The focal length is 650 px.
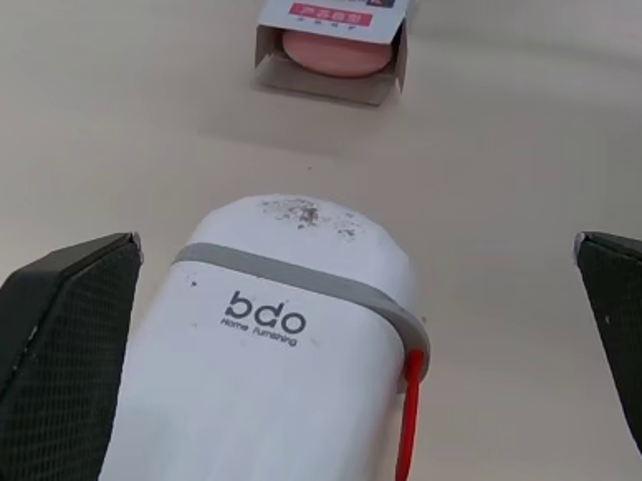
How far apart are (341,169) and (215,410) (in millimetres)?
127

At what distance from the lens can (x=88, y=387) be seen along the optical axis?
79mm

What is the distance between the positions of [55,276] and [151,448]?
64mm

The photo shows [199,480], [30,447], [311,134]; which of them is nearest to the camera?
[30,447]

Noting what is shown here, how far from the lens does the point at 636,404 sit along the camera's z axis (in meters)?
0.088

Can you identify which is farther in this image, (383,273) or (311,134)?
(311,134)

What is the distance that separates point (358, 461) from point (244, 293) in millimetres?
47

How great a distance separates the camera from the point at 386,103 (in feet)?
0.883

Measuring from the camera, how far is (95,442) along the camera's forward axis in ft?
0.269

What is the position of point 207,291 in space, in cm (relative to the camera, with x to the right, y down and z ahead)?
(-2.7, 1.2, 15.6)

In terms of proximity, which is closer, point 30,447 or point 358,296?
point 30,447

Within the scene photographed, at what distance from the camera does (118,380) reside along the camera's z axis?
9.4 centimetres

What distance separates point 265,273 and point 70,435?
0.288 ft

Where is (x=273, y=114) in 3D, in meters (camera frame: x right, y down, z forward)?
(-0.019, -0.051, 0.264)

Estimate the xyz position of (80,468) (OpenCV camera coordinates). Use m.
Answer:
(-0.028, 0.027, 0.076)

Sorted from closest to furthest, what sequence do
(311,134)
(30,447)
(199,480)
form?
(30,447) < (199,480) < (311,134)

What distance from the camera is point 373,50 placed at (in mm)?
264

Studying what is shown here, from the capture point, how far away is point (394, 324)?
155 mm

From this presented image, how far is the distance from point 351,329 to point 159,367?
0.142 ft

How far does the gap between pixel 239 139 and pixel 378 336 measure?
128 millimetres

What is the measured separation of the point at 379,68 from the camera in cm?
27.6

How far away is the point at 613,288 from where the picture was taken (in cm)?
9.4

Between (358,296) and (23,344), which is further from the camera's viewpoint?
(358,296)
